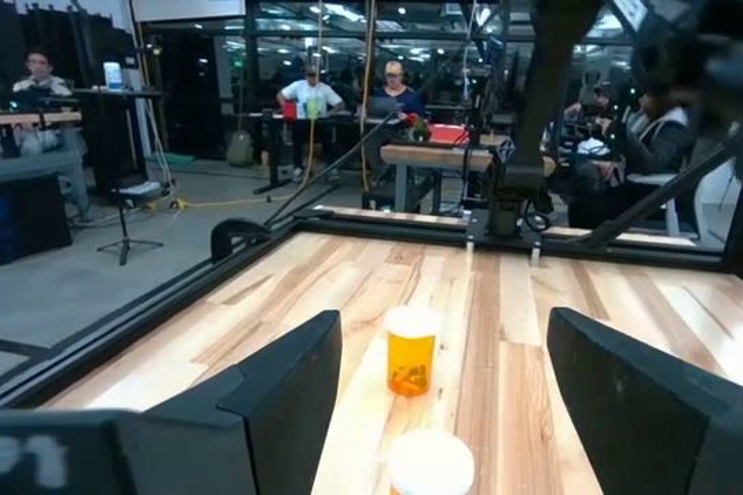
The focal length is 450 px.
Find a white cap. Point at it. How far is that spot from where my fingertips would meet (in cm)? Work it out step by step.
Where the fingertips would meet: pixel (450, 330), depth ≈ 11.0 cm
White cap: pixel (431, 468), depth ≈ 22.6 cm
Forward = object depth - fingertip depth = 22.6 - 11.0 = 11.6 cm
Right of the fingertips ≈ 0.1 cm
Down from the fingertips ≈ 9.1 cm
Distance = √(forward² + right² + down²) = √(11.6² + 0.1² + 9.1²) = 14.7 cm
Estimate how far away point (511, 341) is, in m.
0.483
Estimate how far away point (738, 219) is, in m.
0.680
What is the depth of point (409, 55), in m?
3.973
